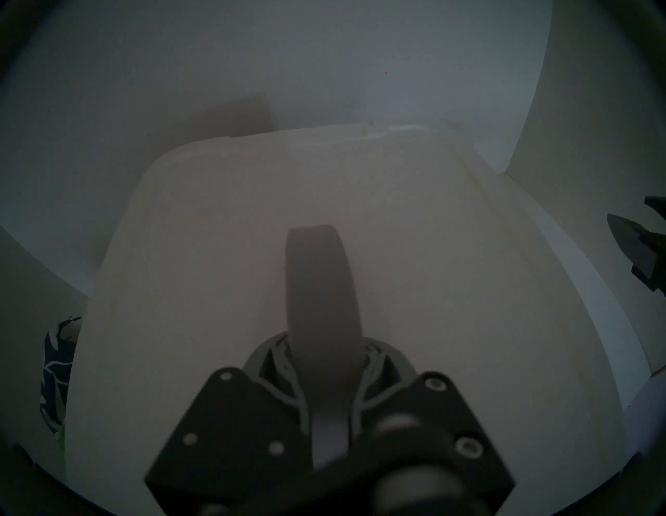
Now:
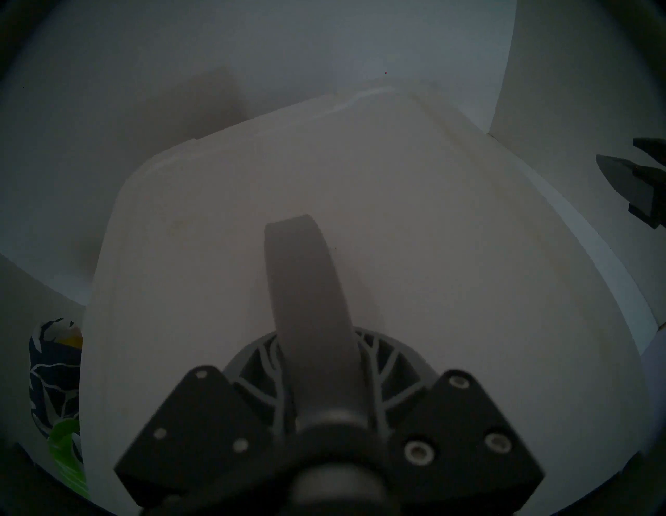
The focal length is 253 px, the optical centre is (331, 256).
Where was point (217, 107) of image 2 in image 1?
[252, 132]
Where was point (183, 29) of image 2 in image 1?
[226, 53]
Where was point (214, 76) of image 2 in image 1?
[252, 103]
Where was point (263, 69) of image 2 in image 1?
[299, 100]
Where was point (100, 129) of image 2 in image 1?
[135, 139]
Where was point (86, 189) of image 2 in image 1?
[115, 194]
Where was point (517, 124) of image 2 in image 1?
[534, 166]
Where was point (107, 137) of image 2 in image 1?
[142, 148]
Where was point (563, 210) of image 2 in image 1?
[572, 255]
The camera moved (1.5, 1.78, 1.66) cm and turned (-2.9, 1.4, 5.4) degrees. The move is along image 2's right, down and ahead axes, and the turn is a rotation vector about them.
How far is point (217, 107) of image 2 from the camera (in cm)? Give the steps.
Same point in image 1: (252, 132)
Lens distortion: too large to triangulate
Estimated depth ~ 29.6 cm
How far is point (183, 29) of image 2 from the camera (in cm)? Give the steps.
Same point in image 1: (226, 53)
Lens distortion: too large to triangulate
Estimated depth ~ 21.1 cm
